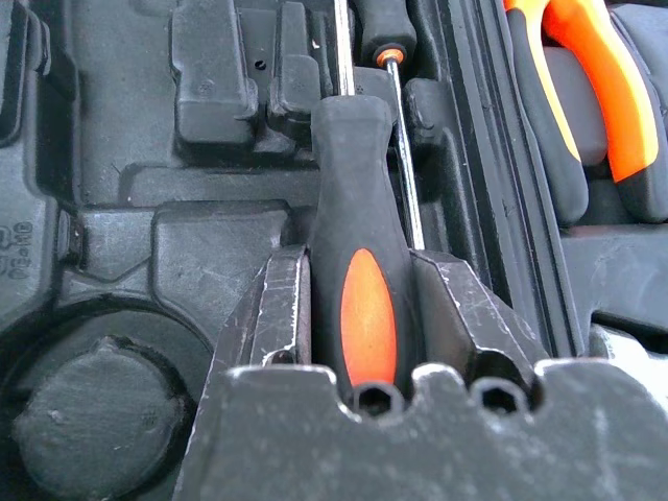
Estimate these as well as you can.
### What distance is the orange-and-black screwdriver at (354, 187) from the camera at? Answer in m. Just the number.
0.092

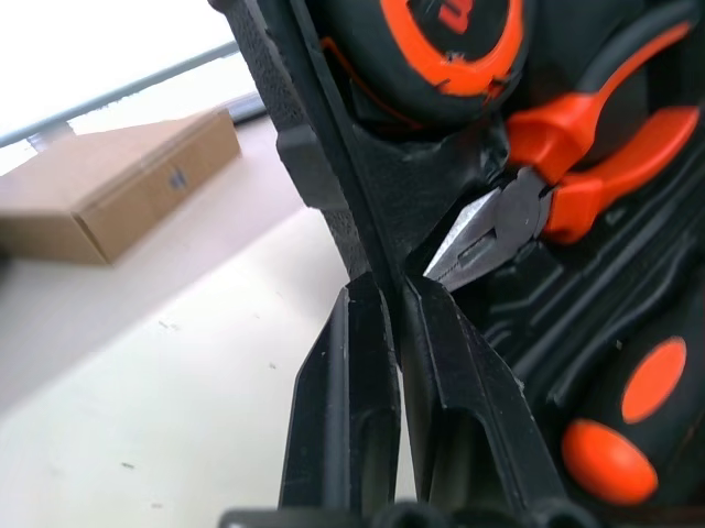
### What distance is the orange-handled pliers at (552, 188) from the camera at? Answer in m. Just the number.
0.131

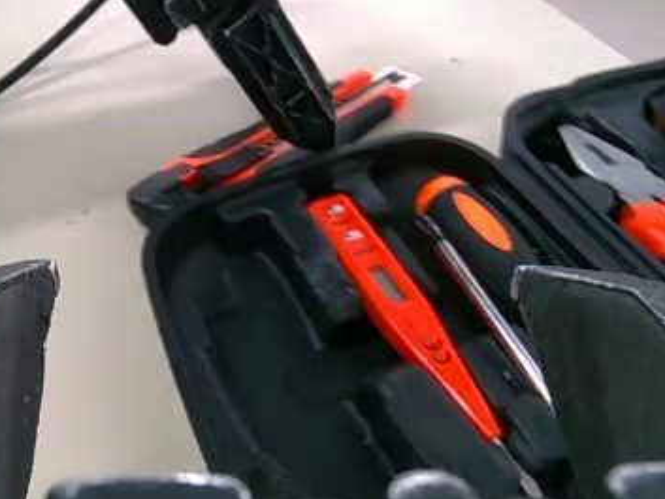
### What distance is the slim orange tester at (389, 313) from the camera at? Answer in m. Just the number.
0.241

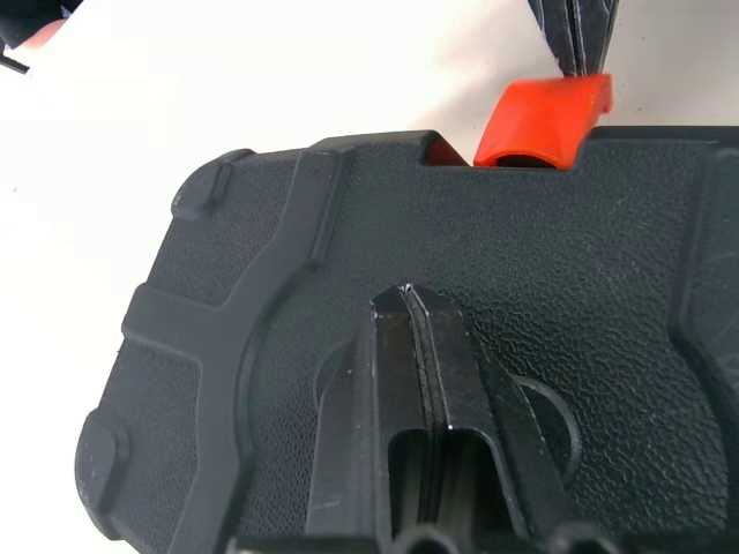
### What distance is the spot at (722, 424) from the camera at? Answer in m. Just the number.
0.075

